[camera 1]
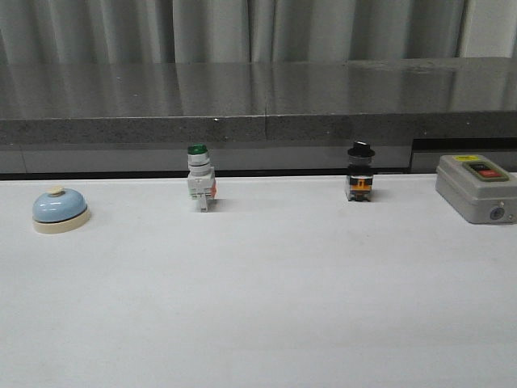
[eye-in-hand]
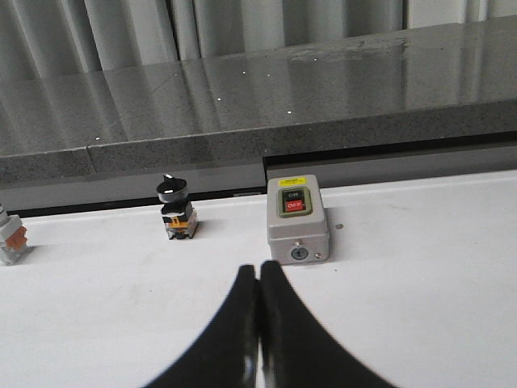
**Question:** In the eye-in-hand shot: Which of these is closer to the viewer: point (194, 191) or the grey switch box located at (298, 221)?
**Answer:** The grey switch box located at (298, 221)

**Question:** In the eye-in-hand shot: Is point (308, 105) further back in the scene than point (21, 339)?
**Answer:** Yes

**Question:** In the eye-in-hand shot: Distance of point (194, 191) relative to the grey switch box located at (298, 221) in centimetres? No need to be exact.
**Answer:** 22 centimeters

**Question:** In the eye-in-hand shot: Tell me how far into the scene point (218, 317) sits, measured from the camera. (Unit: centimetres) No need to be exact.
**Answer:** 8 centimeters

